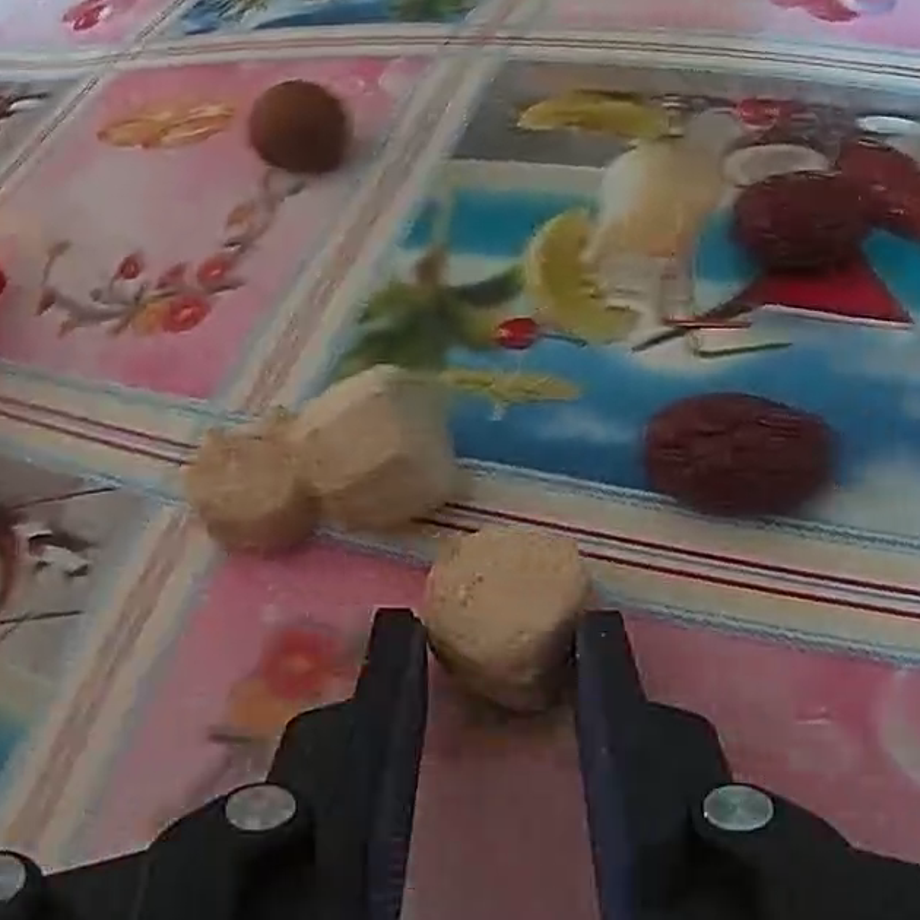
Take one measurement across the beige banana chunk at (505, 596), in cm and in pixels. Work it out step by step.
True span ≈ 2.5 cm
Endpoints: (474, 696), (527, 529)
Apparent span = √((527 − 474)² + (696 − 529)²) = 175 px
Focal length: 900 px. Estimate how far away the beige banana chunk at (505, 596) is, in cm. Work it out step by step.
Distance = focal length × true span / apparent span = 900 × 2.5 / 175 = 12.9 cm
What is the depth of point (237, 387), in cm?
17.8
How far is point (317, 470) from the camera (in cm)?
13.6
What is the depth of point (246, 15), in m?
0.29
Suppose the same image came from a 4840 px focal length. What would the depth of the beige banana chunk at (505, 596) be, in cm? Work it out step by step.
Distance = focal length × true span / apparent span = 4840 × 2.5 / 175 = 69.1 cm
